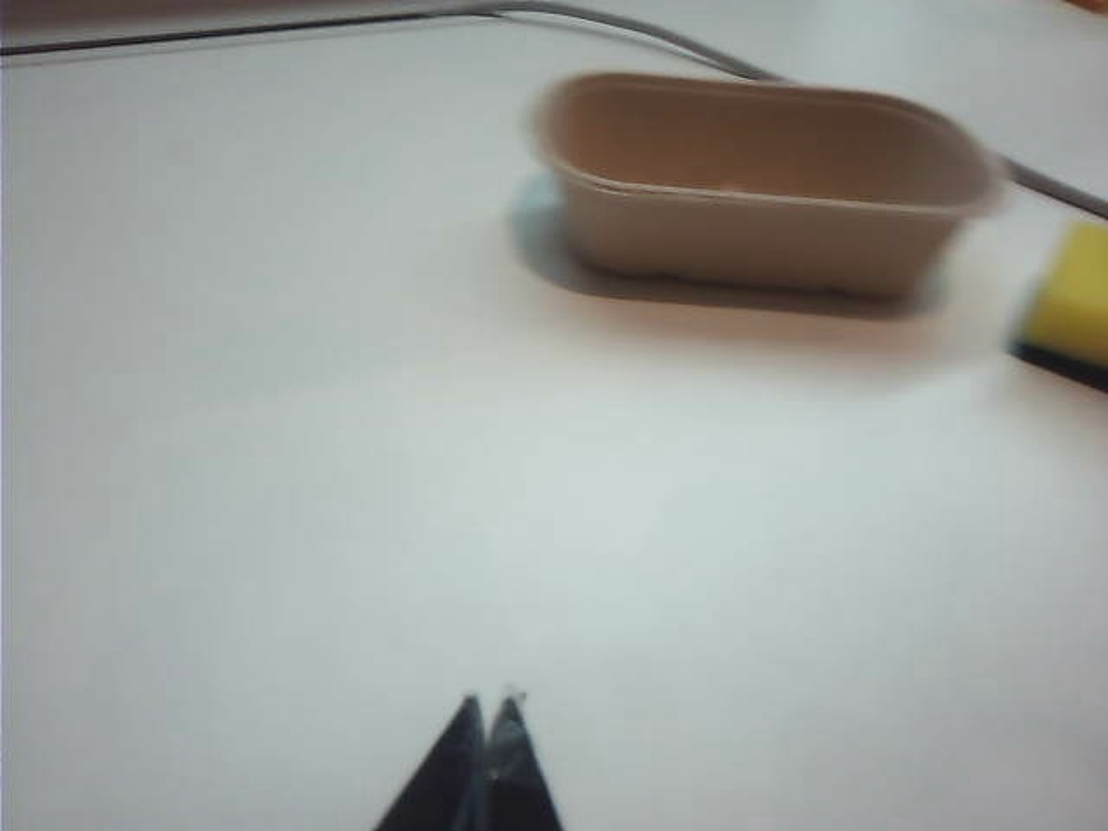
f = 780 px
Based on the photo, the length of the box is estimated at 16 centimeters.
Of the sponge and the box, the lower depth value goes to the sponge.
